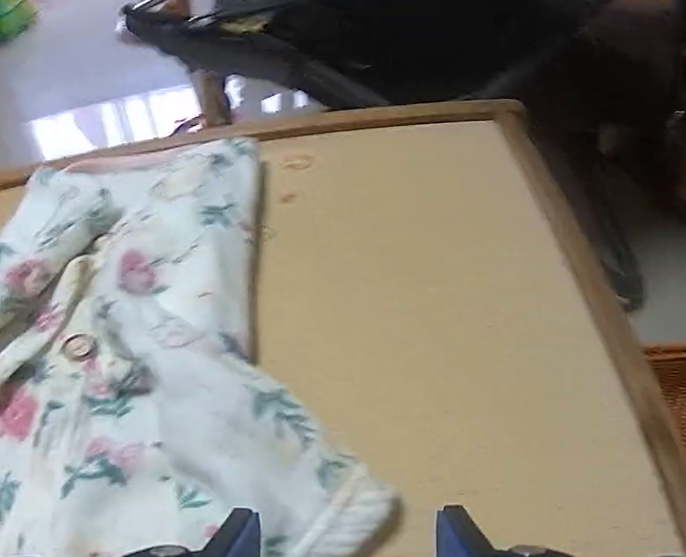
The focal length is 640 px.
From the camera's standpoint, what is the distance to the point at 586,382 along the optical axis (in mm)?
245

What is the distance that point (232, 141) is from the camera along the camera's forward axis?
0.379 m

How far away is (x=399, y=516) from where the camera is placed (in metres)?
0.208

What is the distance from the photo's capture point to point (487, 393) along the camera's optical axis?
245 mm

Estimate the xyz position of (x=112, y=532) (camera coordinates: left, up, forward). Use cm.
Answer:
(8.2, -8.7, 20.5)

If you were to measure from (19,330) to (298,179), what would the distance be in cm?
17.8

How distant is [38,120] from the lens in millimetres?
1755

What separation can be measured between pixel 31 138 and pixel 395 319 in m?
1.687

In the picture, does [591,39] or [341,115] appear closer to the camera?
[341,115]

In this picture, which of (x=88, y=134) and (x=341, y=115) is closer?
(x=341, y=115)

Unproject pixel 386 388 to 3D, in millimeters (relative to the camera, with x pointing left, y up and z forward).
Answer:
(-17, -43, 252)

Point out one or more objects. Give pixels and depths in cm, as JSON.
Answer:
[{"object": "desk", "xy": [447, 323], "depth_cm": 27.7}, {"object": "thicker ribbed hem", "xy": [350, 525], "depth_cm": 19.8}]

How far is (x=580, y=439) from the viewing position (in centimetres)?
22.5

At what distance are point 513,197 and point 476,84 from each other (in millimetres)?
434

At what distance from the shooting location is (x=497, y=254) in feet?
1.017

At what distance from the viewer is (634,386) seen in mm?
240

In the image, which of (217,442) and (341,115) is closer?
(217,442)

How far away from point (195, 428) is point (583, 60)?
1204 millimetres
